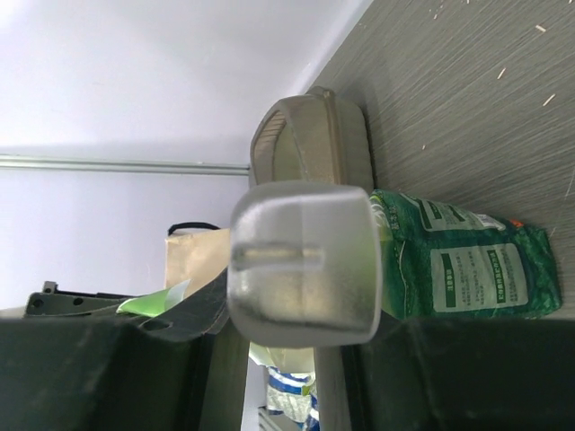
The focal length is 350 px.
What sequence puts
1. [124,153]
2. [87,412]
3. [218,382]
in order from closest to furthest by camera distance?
[87,412] < [218,382] < [124,153]

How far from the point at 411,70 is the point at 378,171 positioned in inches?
5.12

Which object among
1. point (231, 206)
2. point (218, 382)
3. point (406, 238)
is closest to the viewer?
point (218, 382)

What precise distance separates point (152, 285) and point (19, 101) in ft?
1.79

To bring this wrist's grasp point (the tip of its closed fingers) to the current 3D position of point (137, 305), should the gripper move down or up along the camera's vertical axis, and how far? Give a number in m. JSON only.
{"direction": "down", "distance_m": 0.053}

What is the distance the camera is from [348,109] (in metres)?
0.47

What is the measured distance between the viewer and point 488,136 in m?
0.32

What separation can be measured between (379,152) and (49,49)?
565mm

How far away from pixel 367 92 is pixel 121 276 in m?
0.83

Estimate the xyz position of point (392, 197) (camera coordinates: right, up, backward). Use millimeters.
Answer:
(80, 14, -271)

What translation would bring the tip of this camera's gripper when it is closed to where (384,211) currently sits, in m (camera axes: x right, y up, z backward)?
(0.074, 0.021, -0.111)

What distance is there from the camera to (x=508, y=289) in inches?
10.08

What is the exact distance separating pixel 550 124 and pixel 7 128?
1029 mm

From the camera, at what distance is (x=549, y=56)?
0.27m

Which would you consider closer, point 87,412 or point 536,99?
point 87,412

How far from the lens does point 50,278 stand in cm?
92.1

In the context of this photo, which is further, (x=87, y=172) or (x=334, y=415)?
(x=87, y=172)

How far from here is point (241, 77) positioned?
69.8 centimetres

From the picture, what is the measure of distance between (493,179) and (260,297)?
1.046ft

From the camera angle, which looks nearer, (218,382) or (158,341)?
(158,341)

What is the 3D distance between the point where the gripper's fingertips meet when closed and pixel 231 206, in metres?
1.00

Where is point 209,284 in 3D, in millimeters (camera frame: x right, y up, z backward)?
(-23, -20, -104)

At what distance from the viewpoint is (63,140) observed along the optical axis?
2.920ft

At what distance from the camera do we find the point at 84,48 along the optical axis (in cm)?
58.4

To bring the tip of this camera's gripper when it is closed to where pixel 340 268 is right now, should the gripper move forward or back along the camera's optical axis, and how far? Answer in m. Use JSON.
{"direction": "back", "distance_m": 0.092}

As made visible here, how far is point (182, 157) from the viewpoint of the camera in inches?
41.64

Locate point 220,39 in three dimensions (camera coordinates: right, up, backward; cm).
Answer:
(-11.5, 29.6, -59.0)
